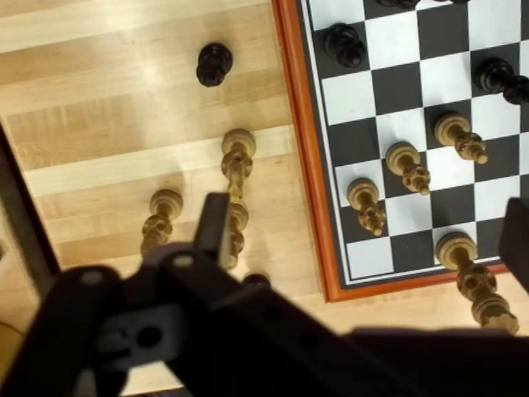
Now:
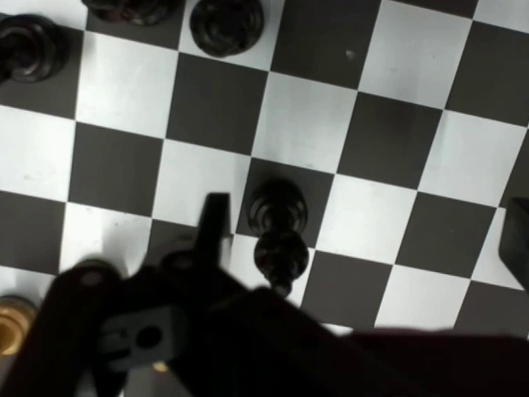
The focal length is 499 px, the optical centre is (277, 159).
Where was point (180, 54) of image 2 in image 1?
[417, 11]
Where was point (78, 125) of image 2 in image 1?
[372, 72]
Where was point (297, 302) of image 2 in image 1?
[517, 124]
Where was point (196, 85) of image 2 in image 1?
[429, 24]
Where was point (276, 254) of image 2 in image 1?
[519, 88]
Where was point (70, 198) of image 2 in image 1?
[377, 113]
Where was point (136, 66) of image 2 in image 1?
[395, 27]
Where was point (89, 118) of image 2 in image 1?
[377, 66]
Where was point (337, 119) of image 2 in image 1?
[513, 10]
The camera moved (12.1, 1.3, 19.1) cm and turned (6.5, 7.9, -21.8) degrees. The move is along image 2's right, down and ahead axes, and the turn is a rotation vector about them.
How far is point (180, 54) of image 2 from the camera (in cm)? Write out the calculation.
Match in image 1: (417, 11)
Lens distortion: small
Without the rotation = (417, 11) rotated by (-6.5, -7.9, 21.8) degrees = (376, 120)
Parallax in x = 376 - 180 = 196 px
Pixels from centre = 376 - 277 = 99 px
Depth = (focal length · move right - pixels from centre · move ahead) / parallax = (499 · 12.1 - 99 · 19.1) / 196 = (6037.9 - 1890.9) / 196 = 4147 / 196 = 21.2 cm
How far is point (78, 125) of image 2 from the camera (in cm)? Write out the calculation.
Match in image 1: (372, 72)
Lens distortion: small
Without the rotation = (372, 72) rotated by (-6.5, -7.9, 21.8) degrees = (317, 157)
Parallax in x = 317 - 78 = 239 px
Pixels from centre = 317 - 277 = 40 px
Depth = (focal length · move right - pixels from centre · move ahead) / parallax = (499 · 12.1 - 40 · 19.1) / 239 = (6037.9 - 764) / 239 = 5273.9 / 239 = 22.1 cm
